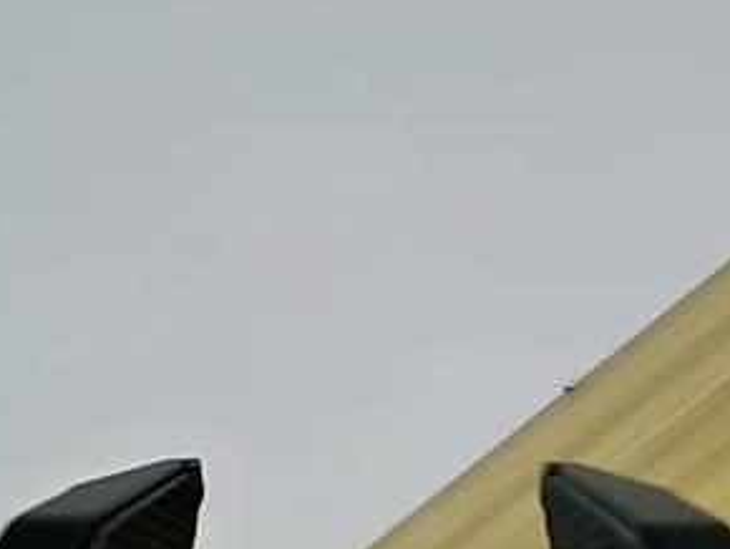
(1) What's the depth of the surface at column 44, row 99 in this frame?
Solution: 0.73 m.
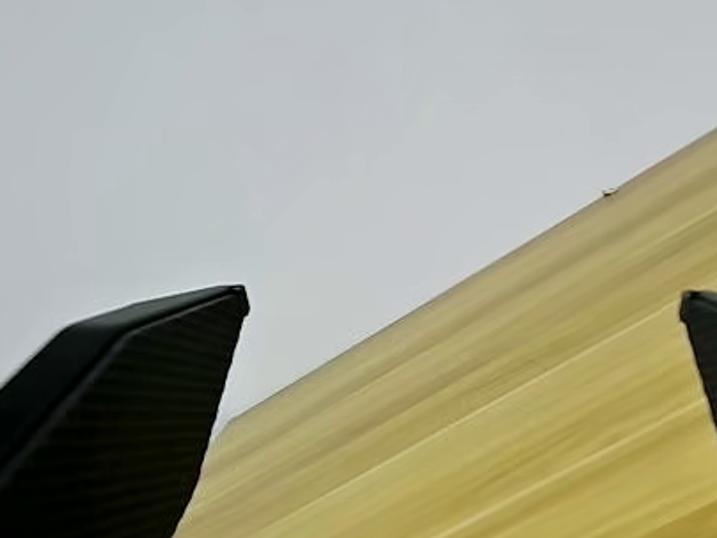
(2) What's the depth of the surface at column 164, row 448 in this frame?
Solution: 0.08 m.
